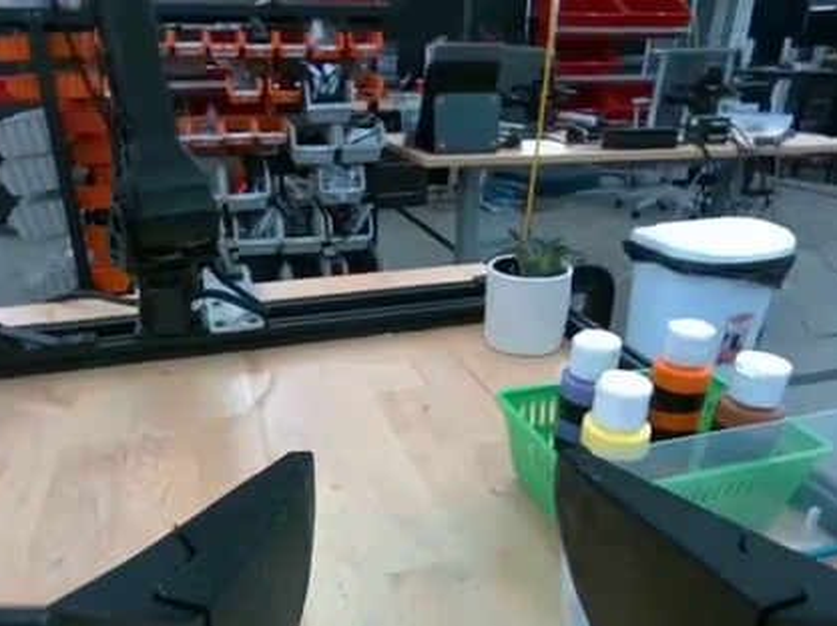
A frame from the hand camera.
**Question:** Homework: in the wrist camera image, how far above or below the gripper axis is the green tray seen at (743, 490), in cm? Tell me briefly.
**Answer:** Approximately 12.7 cm down.

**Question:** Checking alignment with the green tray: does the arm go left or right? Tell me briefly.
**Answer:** That's right.

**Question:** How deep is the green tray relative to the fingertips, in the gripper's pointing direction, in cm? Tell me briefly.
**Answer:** Around 20.1 cm to go.

